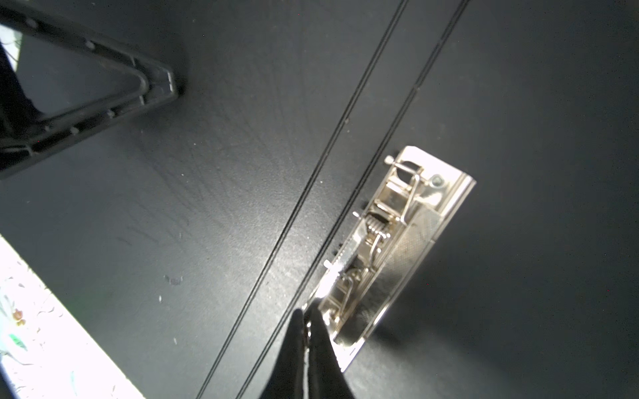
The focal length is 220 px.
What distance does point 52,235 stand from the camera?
16.6cm

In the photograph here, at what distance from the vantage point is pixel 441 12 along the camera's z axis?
0.276ft

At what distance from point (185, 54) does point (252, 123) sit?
5.5cm

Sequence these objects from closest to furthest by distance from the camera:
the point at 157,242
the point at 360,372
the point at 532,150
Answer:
the point at 532,150, the point at 360,372, the point at 157,242

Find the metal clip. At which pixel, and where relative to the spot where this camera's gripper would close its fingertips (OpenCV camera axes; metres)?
[398,242], offset (0.038, -0.032, -0.003)

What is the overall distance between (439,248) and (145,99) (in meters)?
0.15

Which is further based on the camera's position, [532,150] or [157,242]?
[157,242]

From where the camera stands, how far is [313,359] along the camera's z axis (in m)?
0.07

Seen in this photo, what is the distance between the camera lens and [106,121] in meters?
0.10

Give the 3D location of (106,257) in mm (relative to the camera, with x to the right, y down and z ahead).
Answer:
(-134, 40, 149)

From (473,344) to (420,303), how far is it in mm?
23

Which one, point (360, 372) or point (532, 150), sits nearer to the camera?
point (532, 150)

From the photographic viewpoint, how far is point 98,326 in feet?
0.51

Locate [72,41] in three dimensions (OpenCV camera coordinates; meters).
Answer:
(-0.093, -0.057, 0.088)

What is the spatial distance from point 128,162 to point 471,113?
0.590 feet

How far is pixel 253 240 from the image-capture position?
0.12 m

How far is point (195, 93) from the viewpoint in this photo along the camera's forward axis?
120mm

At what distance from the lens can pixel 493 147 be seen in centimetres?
8.2
